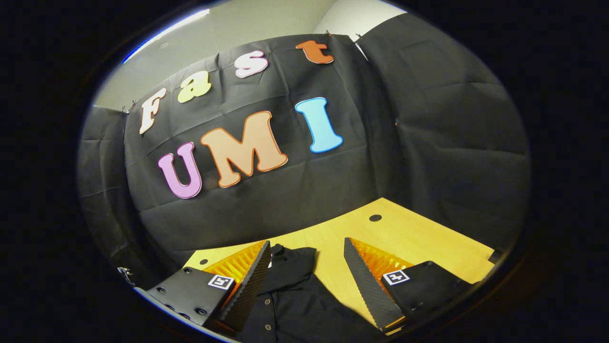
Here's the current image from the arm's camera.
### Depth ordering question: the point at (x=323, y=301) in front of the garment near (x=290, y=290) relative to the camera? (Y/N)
Y

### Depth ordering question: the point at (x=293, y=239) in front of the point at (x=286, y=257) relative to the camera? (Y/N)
N

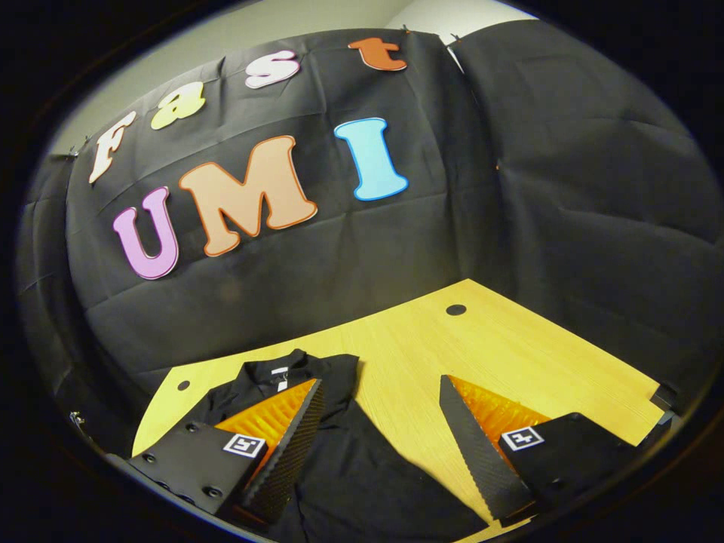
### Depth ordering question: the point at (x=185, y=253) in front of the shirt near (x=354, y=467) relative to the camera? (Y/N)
N

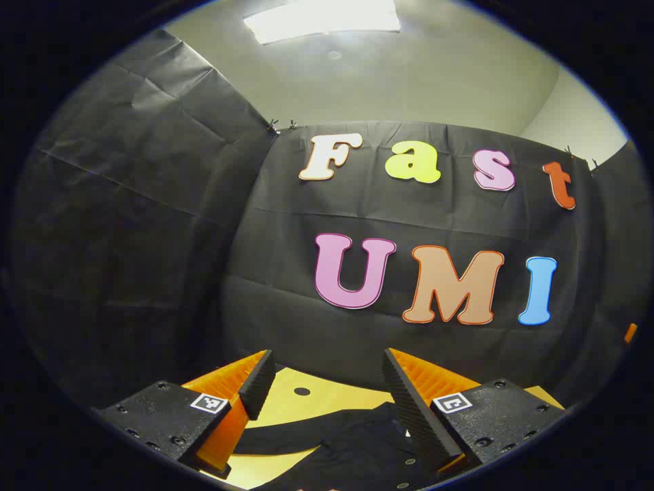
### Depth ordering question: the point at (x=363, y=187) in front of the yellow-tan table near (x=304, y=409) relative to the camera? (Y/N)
N

